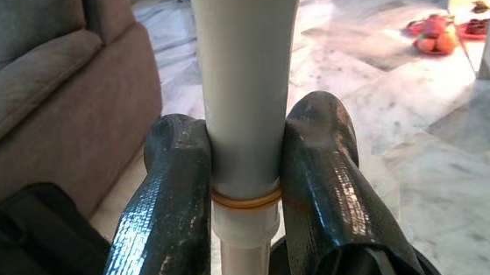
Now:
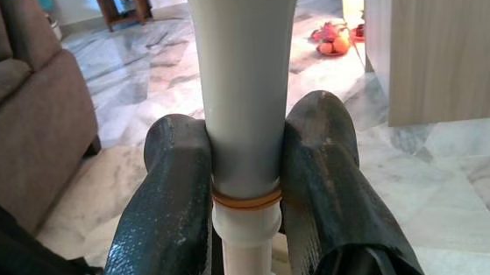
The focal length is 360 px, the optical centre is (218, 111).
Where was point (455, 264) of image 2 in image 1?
out of view
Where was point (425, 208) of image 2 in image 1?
out of view
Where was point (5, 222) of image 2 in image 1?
[65, 208]
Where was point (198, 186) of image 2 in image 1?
on the gripper
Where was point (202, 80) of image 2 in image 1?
moved
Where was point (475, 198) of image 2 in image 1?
out of view
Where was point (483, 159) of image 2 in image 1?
out of view
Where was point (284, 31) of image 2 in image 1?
on the gripper
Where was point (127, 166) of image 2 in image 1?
hidden
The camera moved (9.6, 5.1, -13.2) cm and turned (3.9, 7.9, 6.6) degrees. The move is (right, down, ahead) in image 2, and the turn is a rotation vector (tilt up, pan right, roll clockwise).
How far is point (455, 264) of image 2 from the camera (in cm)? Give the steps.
In image 1: out of view, so can't triangulate
Depth ≈ 81.6 cm
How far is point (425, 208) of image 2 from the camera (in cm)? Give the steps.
In image 1: out of view, so can't triangulate
Depth ≈ 94.2 cm
